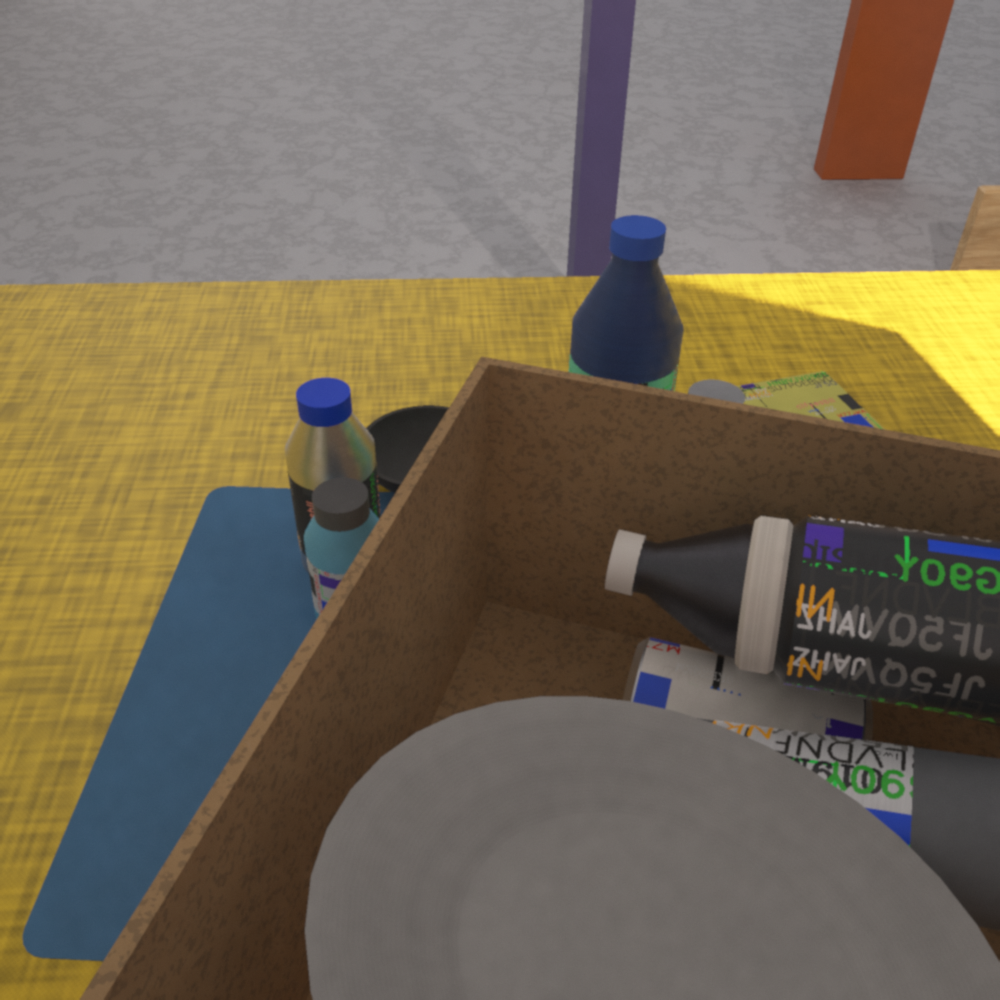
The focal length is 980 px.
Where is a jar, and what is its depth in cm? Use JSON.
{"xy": [874, 613], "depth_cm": 36.0}
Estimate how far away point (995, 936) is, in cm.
43.8
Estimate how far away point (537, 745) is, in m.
0.355
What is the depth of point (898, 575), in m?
0.362
